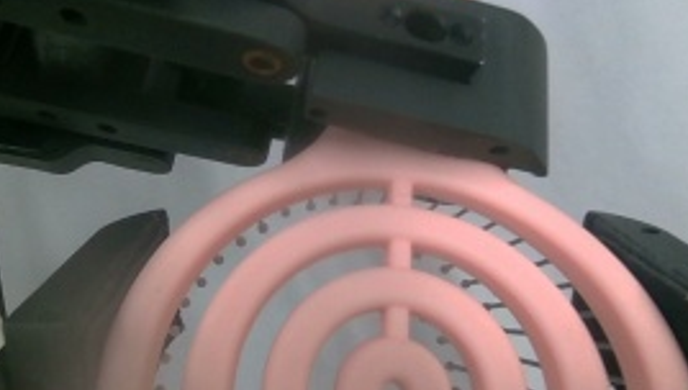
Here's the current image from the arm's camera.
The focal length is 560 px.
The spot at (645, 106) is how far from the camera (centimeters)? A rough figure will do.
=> Approximately 18 cm
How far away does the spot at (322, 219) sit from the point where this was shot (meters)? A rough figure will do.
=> Approximately 0.07 m
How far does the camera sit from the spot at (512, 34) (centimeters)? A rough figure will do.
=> Approximately 9 cm
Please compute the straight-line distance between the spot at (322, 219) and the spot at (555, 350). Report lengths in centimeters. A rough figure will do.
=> Approximately 3 cm
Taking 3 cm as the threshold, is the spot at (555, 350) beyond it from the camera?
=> Yes
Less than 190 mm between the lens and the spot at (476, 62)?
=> Yes
